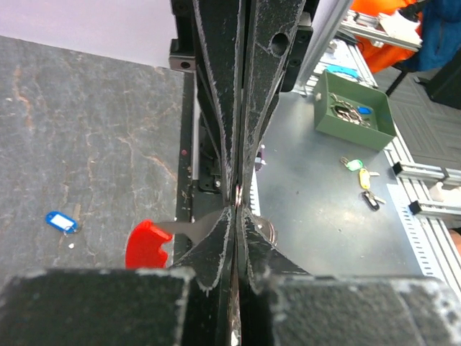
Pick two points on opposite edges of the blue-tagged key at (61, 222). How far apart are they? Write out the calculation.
Physical size ≈ 5.1 cm
Endpoints: (47, 214), (76, 230)
Size in the image = √((76 - 47)² + (230 - 214)²) = 33 px
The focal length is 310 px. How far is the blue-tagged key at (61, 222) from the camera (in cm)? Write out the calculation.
Distance = focal length · physical size / size in the image = 310 · 5.1 / 33 = 47.9 cm
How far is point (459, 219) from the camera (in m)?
0.737
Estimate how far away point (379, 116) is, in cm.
86.7
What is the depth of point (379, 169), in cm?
76.7
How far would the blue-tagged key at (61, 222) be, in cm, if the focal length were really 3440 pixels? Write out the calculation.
Distance = focal length · physical size / size in the image = 3440 · 5.1 / 33 = 531.6 cm
